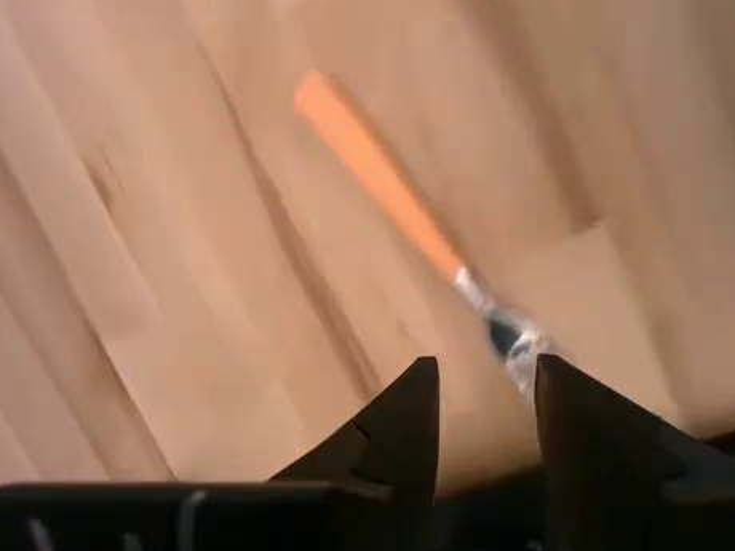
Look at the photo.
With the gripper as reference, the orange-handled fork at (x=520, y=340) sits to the right.
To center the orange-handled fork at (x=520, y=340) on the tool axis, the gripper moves 0.03 m to the right and 0.06 m down.
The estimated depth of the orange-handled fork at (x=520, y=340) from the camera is 0.25 m.
